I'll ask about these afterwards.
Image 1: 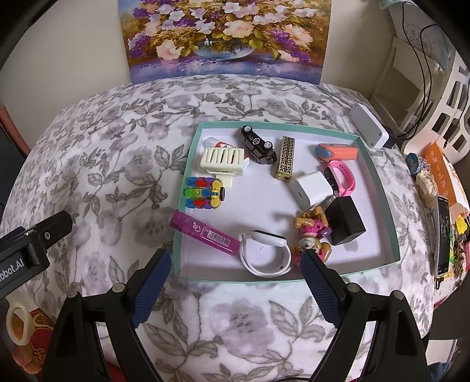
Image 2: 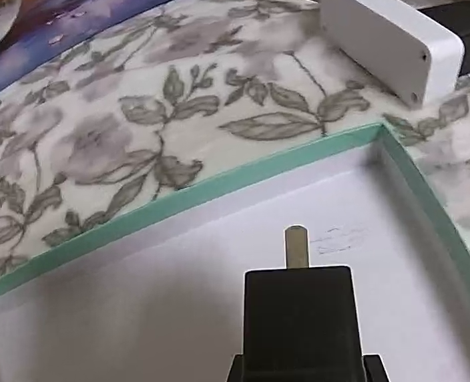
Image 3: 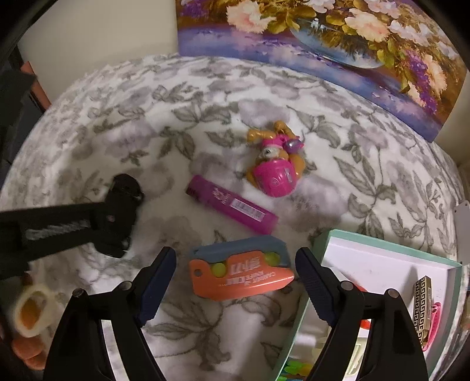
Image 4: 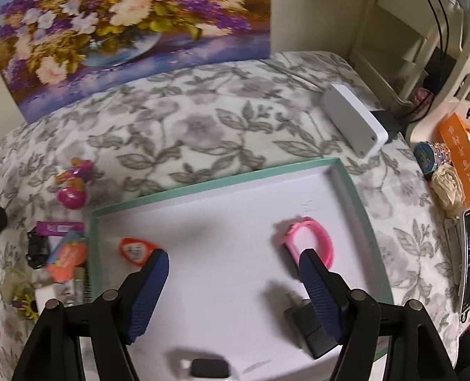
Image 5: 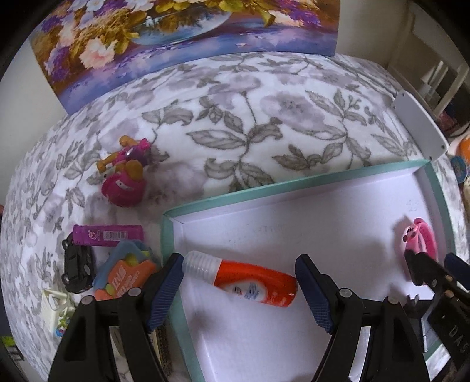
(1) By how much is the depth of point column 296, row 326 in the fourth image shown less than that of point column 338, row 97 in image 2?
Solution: 11cm.
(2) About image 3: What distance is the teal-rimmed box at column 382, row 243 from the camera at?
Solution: 11cm.
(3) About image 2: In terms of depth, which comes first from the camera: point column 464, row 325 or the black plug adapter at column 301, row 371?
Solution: The black plug adapter at column 301, row 371.
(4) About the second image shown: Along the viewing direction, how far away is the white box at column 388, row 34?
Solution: 22cm.
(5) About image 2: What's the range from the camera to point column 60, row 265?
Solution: 22cm.
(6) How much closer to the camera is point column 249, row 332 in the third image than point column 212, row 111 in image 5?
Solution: 7cm.
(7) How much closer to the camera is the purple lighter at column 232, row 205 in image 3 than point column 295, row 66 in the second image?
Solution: 14cm.
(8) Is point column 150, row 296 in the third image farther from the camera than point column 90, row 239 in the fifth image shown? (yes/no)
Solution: No.
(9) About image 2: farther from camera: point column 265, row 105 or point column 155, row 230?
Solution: Point column 265, row 105.
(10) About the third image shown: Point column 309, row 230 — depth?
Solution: 14cm.
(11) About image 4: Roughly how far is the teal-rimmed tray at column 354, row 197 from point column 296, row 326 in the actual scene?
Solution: 15cm.
